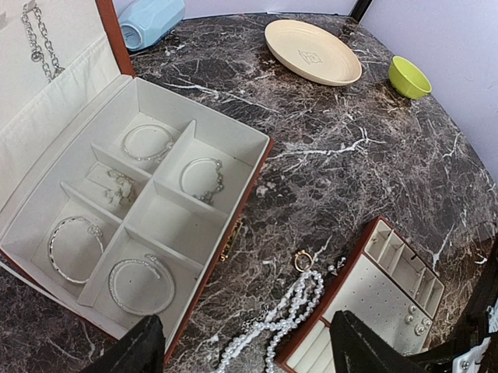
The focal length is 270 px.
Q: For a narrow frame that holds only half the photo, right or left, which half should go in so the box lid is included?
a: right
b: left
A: b
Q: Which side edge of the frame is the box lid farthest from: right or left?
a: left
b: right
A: b
